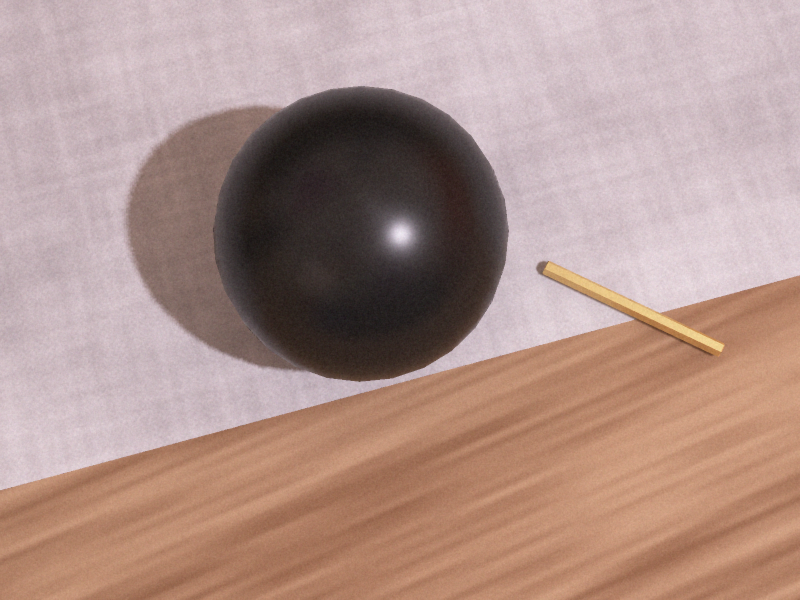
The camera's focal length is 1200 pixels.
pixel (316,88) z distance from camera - 319 mm
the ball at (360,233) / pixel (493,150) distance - 84 mm
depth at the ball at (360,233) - 241 mm
